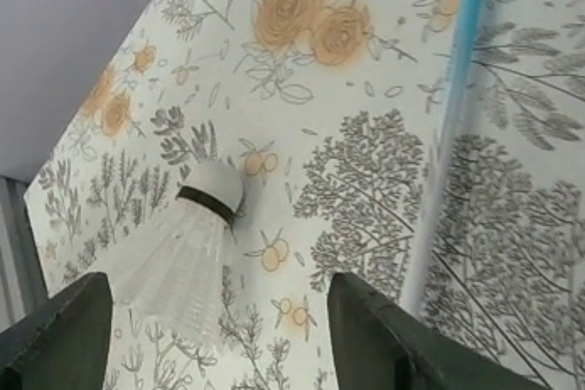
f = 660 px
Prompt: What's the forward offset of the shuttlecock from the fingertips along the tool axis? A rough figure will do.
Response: 67 millimetres

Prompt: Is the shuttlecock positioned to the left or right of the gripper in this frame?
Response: left

